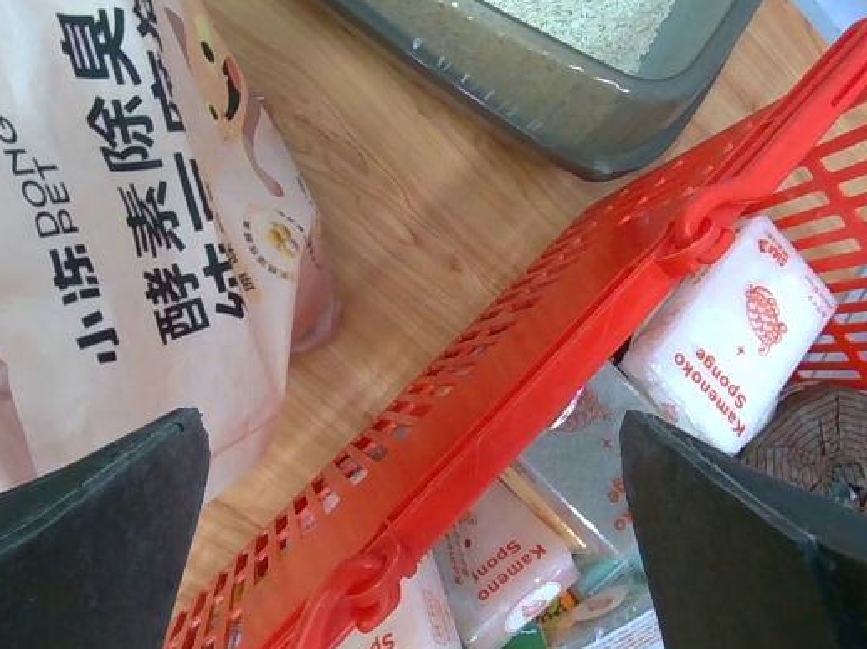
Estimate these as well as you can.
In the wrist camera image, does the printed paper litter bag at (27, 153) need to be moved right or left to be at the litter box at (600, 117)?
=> right
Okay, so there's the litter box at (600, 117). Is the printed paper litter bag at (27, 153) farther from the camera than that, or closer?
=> closer
